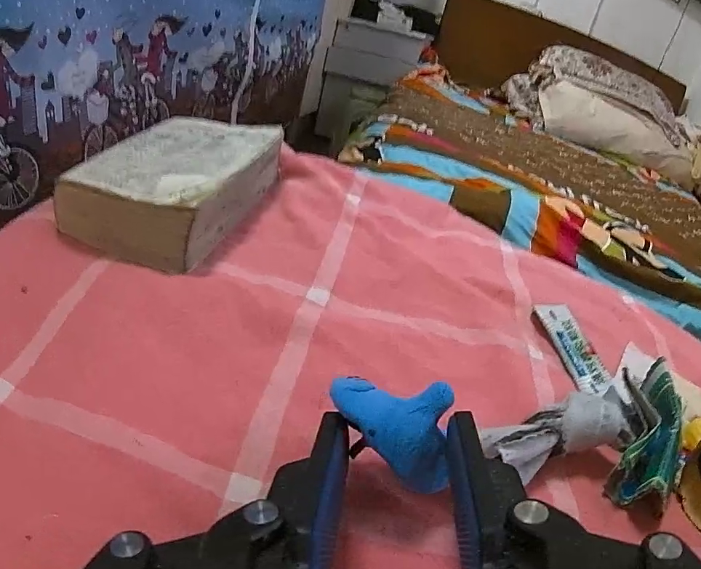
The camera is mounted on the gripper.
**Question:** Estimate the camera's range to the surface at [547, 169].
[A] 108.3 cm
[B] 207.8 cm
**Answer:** [A] 108.3 cm

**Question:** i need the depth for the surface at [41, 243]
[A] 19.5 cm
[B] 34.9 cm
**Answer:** [A] 19.5 cm

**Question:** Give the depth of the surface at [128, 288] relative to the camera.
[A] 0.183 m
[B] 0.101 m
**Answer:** [A] 0.183 m

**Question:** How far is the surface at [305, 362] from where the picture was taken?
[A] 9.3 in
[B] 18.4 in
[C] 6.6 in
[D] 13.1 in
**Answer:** [C] 6.6 in

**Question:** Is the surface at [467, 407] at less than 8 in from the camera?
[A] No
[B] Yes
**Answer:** [B] Yes

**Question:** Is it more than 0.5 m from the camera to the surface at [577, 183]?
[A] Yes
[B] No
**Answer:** [A] Yes

